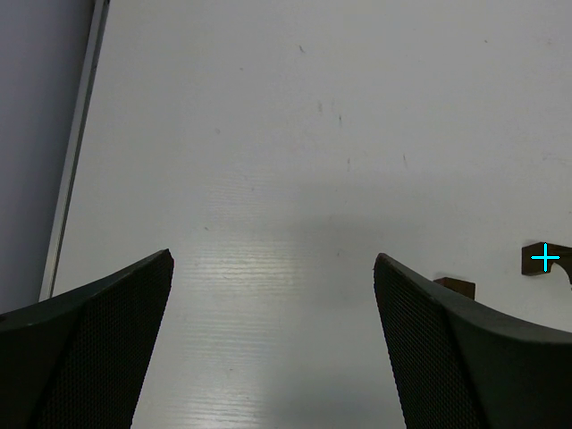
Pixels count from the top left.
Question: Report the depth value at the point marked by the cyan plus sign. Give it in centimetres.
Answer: 33 cm

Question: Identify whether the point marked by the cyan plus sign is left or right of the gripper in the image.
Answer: right

